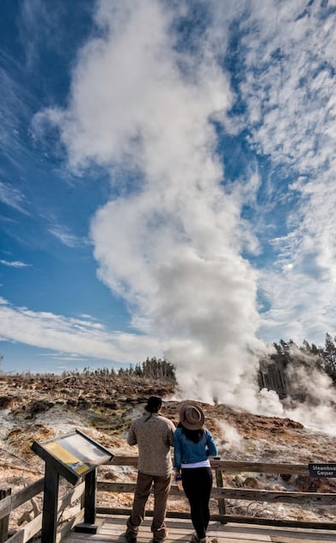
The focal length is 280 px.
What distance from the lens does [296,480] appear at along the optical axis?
1057 cm

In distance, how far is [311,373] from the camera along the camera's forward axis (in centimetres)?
5784

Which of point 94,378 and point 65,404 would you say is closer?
point 65,404

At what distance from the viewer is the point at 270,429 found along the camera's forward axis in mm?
17233

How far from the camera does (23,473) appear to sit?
9.05 meters

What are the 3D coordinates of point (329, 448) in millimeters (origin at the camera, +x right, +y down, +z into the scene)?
(8154, 8955, 14456)

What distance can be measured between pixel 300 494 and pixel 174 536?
1979 millimetres

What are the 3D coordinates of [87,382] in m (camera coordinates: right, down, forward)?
(-8.76, 12.18, 31.17)

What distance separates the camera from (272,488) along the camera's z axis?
385 inches

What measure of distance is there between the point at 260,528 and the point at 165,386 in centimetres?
3943

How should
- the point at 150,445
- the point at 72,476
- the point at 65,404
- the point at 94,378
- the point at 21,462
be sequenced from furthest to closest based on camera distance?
the point at 94,378 > the point at 65,404 > the point at 21,462 > the point at 150,445 > the point at 72,476

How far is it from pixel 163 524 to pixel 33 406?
1373 centimetres

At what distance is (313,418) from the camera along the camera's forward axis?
28758mm

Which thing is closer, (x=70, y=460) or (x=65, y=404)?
(x=70, y=460)

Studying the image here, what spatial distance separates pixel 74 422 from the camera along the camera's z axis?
14152 millimetres

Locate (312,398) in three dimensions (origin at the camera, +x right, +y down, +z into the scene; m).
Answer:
(22.37, 19.77, 44.25)

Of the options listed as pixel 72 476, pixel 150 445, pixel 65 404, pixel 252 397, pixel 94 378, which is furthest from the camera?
pixel 94 378

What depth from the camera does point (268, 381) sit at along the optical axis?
6099 cm

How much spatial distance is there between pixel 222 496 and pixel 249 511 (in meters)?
5.11

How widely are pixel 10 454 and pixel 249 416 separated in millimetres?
16046

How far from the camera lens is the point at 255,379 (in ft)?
160

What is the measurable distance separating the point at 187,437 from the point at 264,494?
2.03 metres
